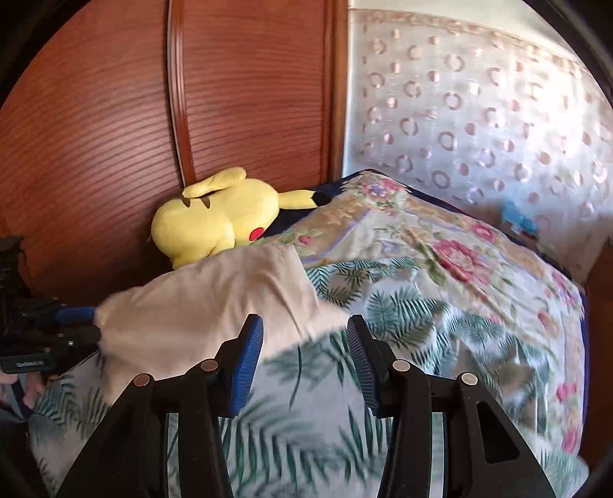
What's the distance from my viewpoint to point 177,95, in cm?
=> Approx. 47.1 centimetres.
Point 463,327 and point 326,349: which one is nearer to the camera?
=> Point 326,349.
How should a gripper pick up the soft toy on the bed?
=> Grip it gently around its body and lift it slowly, without pulling on its ears.
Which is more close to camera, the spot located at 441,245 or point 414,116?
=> The spot located at 441,245.
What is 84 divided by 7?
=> 84 divided by 7 is 12.
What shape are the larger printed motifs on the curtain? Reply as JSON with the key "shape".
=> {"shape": "ring"}
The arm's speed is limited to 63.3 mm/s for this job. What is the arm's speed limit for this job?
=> The arm's speed limit is 63.3 mm/s.
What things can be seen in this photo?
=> There is a bed with leafy and flowery fabrics, a plain beige cloth, a yellow plush toy, a brown wooden panel, a patterned curtain and black gripper fingers.
